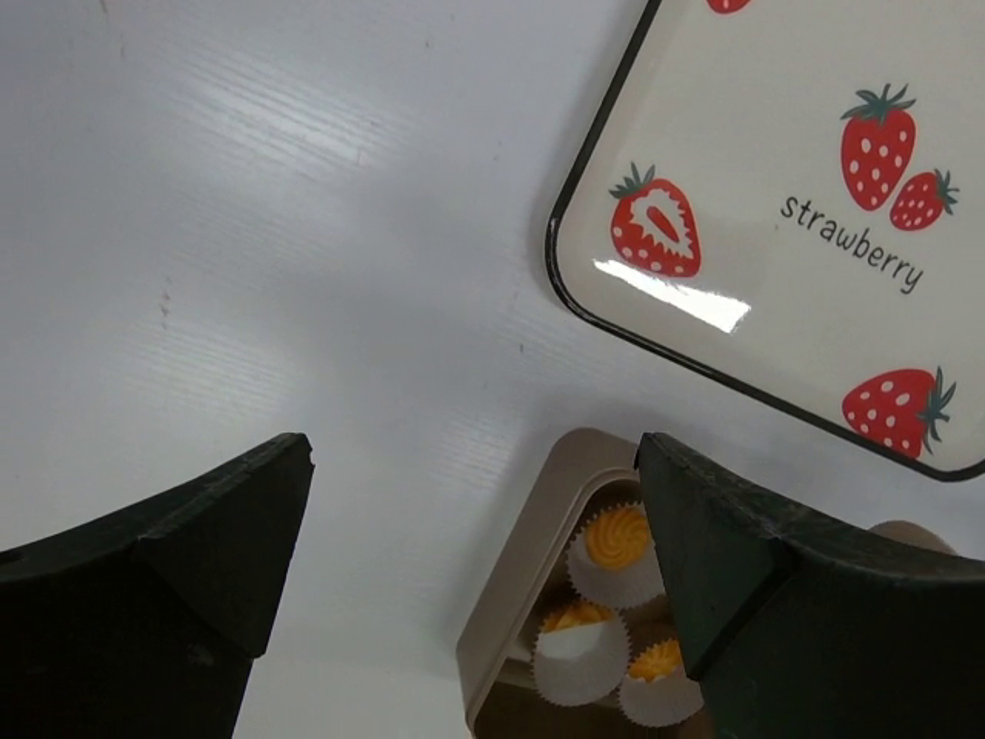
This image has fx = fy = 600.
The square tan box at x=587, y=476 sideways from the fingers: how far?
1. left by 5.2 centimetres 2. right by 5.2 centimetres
2.
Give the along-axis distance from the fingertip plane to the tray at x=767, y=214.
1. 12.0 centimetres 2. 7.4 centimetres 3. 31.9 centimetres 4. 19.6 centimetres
4.
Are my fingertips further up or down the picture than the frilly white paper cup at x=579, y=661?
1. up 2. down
1.
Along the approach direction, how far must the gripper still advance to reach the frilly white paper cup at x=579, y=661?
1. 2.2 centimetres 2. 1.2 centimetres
1.
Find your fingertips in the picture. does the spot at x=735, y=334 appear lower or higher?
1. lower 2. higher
2.
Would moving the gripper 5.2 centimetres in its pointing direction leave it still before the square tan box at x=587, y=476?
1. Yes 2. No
1.
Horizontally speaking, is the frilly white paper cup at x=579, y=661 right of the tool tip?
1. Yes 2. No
1.
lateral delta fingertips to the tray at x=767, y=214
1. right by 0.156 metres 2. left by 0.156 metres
1.
